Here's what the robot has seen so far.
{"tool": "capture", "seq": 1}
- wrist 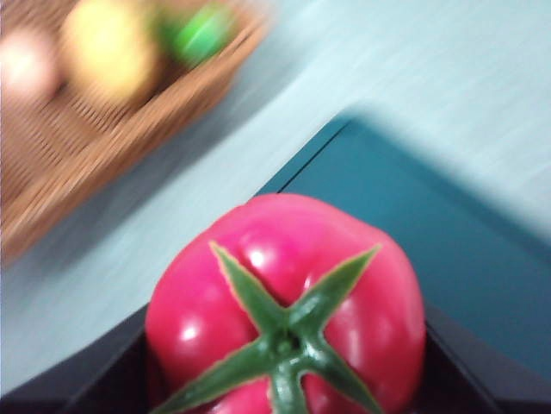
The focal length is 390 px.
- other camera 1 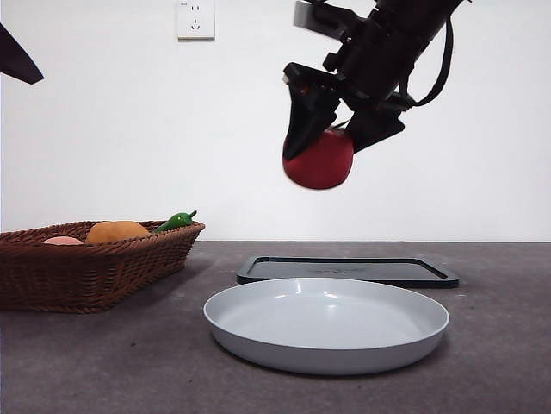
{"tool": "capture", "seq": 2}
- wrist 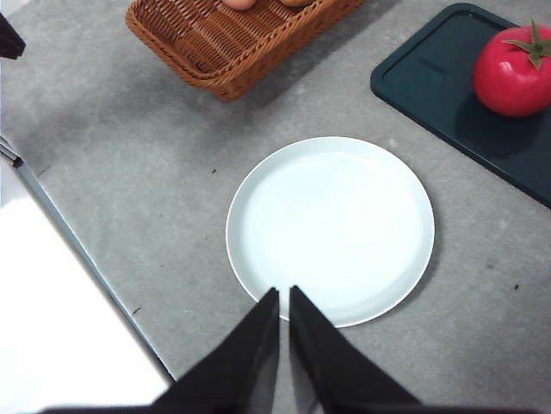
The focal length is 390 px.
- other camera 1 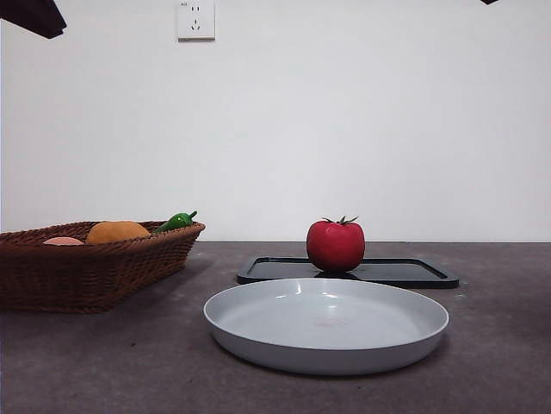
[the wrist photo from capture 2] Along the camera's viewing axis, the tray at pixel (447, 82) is 41.0 cm out.
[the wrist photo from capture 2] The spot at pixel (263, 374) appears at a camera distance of 8.6 cm.
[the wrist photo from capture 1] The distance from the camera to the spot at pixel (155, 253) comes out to 28.4 cm.
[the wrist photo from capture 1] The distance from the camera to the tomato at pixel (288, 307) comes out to 7.9 cm.
